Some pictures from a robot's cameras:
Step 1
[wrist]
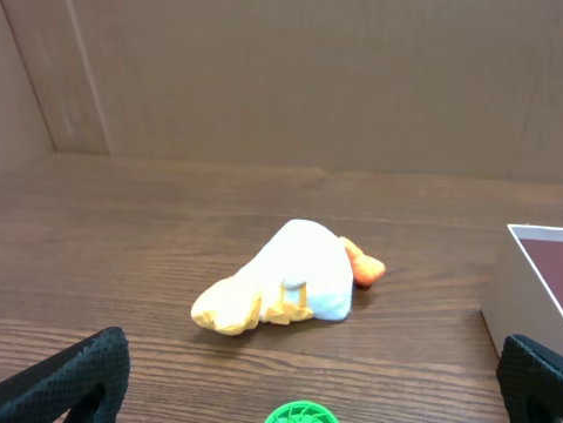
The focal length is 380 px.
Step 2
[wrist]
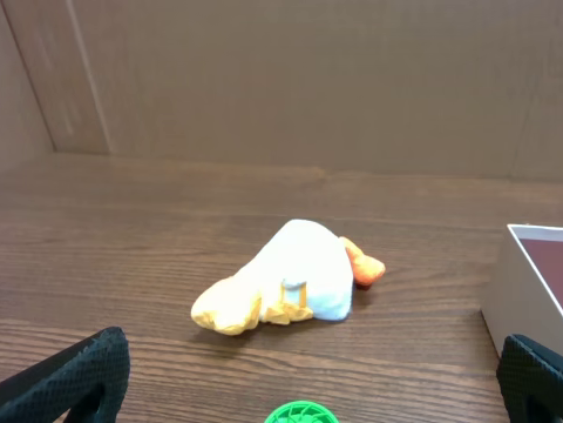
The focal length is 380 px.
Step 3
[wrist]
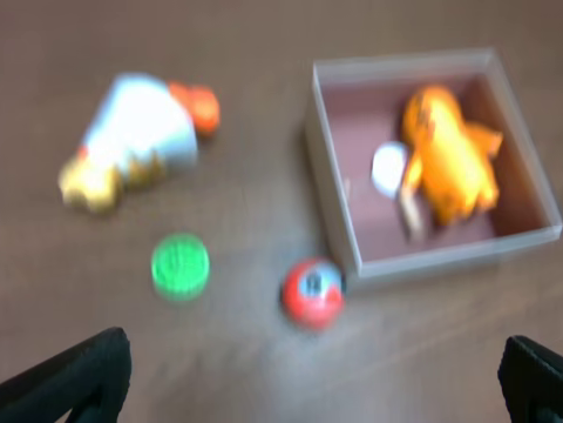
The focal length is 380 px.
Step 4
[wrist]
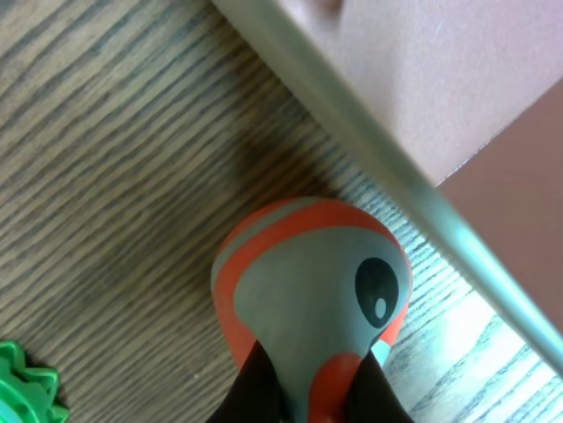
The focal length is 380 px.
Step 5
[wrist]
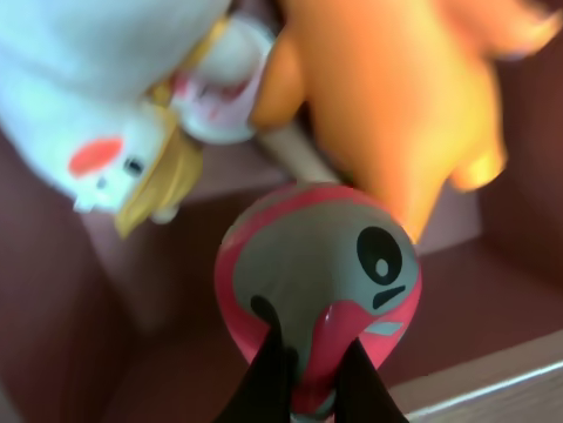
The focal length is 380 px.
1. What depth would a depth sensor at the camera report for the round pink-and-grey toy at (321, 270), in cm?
8.5
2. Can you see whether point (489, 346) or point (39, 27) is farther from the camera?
point (489, 346)
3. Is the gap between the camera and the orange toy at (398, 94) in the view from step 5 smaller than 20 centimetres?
Yes.
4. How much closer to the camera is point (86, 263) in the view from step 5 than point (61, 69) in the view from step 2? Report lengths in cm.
44.6
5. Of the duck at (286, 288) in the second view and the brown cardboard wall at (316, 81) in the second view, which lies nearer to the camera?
duck
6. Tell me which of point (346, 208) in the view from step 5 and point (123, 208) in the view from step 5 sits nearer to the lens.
point (346, 208) in the view from step 5
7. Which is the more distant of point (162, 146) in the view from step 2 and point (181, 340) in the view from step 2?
point (162, 146) in the view from step 2
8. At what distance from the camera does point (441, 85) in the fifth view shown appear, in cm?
11.2
